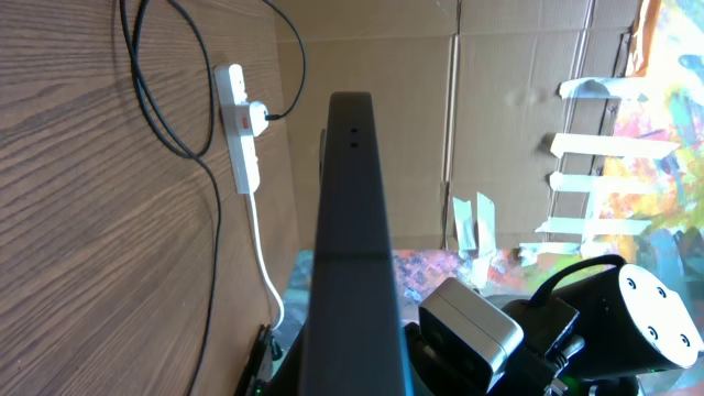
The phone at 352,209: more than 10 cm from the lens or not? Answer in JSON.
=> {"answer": false}
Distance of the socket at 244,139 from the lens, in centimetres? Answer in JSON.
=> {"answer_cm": 57.7}
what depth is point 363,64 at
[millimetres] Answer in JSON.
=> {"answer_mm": 918}
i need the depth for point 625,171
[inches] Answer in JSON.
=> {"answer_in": 38.3}
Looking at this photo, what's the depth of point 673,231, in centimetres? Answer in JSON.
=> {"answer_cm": 104.2}
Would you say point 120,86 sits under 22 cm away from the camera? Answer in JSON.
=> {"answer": false}
